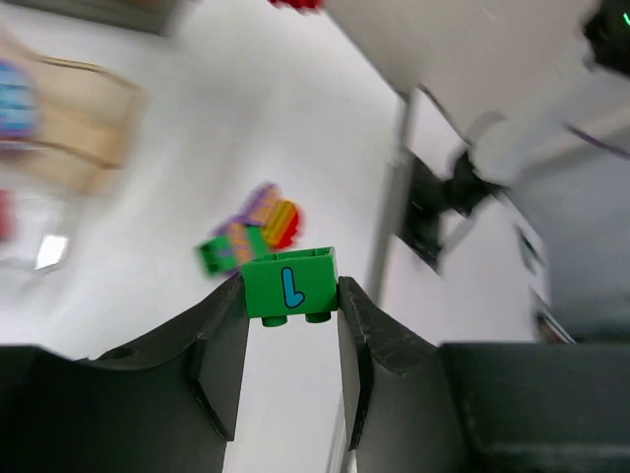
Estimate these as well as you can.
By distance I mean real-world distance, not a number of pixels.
range pixel (571,239) to pixel (323,138)	961 millimeters
pixel (70,94) depth estimate	322 millimeters
depth of pixel (147,91)	386 millimeters
pixel (323,138) z distance from camera	555 millimeters
pixel (136,151) depth from viewpoint	359 millimeters
pixel (571,239)/pixel (529,104) closer to camera	pixel (529,104)
pixel (584,354) depth	33 millimeters
